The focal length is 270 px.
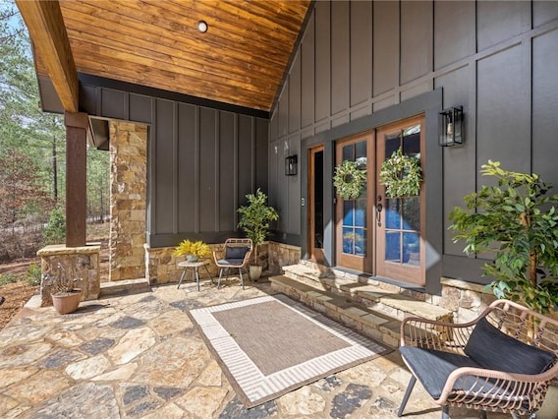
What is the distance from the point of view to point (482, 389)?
1.53 m

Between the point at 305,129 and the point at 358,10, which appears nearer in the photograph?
the point at 358,10

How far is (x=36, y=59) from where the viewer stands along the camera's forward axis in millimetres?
3746

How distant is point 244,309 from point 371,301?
66.3 inches

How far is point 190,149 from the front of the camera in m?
5.35

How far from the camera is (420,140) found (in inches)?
130

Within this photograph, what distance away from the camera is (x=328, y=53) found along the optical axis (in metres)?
4.56

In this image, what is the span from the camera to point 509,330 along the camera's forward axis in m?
2.27

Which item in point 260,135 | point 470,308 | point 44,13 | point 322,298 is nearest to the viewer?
point 44,13

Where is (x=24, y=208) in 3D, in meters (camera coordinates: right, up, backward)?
(-6.98, 0.04, -7.30)

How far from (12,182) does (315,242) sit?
8.13 metres

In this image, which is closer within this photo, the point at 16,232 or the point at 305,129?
the point at 305,129

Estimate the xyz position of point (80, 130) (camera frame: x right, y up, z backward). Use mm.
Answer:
(-3185, 1265, -4284)

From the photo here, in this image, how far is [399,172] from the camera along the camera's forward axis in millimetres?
3461

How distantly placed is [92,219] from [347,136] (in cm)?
1303

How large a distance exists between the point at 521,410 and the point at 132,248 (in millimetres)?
5993

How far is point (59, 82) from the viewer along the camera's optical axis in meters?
3.28

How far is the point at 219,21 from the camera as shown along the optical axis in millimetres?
4603

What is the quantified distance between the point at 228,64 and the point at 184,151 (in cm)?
189

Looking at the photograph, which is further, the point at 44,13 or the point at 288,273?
the point at 288,273

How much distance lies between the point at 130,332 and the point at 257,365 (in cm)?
163

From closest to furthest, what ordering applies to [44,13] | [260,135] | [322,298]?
[44,13] → [322,298] → [260,135]

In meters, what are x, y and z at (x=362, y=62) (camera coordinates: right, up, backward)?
(1.19, 2.09, -3.91)
